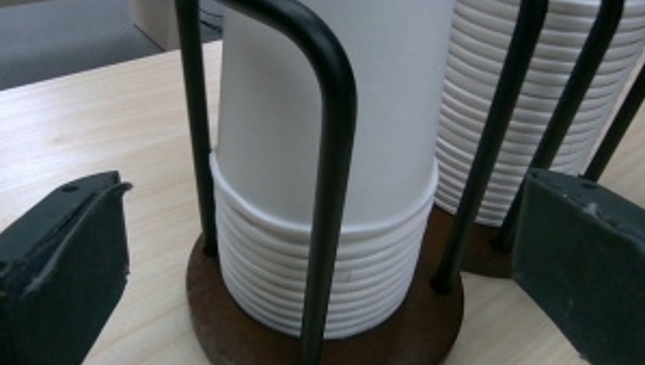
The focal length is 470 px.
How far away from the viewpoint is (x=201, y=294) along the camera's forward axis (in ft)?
0.551

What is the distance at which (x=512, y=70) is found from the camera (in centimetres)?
13.0

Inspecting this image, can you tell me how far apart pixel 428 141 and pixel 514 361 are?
91 millimetres

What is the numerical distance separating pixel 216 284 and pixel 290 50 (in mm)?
99

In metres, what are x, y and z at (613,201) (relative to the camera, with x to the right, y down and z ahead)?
(0.048, 0.003, 0.081)

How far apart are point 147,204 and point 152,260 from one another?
3.6 centimetres

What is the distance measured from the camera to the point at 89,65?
1.700m

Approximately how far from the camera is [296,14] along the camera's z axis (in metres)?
0.084

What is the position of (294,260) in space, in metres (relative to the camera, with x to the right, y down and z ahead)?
(-0.009, 0.023, 0.140)

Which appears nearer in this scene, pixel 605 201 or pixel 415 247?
pixel 605 201

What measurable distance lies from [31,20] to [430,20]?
8.051 ft

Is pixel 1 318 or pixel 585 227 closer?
pixel 1 318

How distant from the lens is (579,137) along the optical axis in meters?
0.184

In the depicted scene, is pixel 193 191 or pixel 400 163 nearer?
pixel 400 163

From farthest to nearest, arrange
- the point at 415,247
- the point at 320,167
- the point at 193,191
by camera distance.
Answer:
the point at 193,191
the point at 415,247
the point at 320,167

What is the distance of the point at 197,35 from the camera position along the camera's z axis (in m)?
0.138

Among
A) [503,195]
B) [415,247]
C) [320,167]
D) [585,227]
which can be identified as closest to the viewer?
[585,227]

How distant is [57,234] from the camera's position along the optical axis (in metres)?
0.067

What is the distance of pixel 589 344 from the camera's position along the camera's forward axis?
7.9cm

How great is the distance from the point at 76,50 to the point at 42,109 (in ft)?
5.981

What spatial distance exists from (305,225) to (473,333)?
0.291 ft

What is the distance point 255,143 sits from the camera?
12.8 cm

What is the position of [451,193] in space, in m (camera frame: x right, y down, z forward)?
(0.056, 0.004, 0.209)
